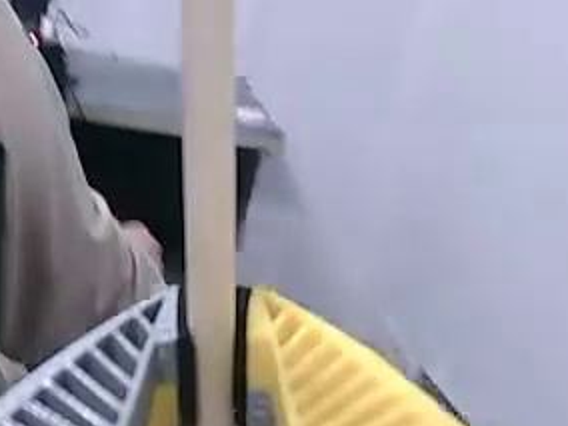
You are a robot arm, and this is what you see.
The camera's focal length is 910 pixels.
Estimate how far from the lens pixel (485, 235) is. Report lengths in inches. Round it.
54 in
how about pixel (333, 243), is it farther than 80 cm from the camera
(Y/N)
Y
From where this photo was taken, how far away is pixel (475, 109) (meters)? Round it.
1.43 m
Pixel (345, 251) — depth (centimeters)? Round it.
176 cm
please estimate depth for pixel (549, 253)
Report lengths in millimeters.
1222 mm
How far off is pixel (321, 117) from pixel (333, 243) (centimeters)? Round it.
25 cm
